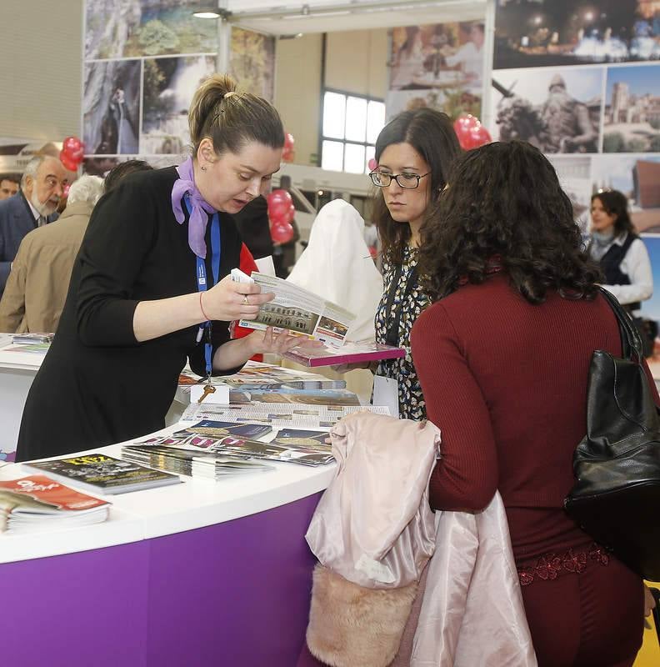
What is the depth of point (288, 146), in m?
6.88
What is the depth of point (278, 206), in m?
6.95
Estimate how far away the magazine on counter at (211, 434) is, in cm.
207.8
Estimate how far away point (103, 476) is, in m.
1.62
